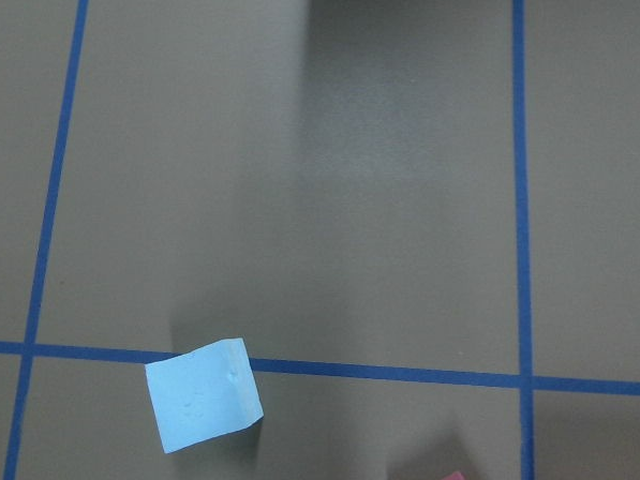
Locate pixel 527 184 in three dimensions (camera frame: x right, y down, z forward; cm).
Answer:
(17.2, -4.6, 41.0)

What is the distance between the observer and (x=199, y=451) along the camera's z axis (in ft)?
1.277

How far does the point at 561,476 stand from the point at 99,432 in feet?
1.182

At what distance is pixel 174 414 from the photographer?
1.113 ft

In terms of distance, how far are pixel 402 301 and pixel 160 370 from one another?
191 millimetres

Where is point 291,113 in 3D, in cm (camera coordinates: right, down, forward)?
(-2.5, -11.1, 43.3)

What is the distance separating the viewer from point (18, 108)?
1.469 feet

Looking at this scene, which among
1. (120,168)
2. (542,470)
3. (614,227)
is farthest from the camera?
(120,168)

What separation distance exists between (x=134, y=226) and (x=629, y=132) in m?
0.425

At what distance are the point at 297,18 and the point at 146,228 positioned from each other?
0.760ft

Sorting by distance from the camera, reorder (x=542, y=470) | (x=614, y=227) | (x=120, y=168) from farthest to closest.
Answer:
1. (x=120, y=168)
2. (x=614, y=227)
3. (x=542, y=470)

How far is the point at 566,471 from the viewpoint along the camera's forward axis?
37.3cm

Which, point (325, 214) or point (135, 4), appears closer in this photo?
point (325, 214)

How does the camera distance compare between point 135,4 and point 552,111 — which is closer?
point 552,111

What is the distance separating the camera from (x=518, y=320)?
0.393 meters

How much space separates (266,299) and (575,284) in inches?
9.75

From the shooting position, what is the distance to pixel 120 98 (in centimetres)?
44.4

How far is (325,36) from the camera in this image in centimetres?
44.3

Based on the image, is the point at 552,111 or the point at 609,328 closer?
the point at 609,328

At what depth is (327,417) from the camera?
38.8 centimetres

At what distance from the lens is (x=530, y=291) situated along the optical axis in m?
0.396

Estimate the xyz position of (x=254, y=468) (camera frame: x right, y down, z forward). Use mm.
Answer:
(-51, 178, 385)

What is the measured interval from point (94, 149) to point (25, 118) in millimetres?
75
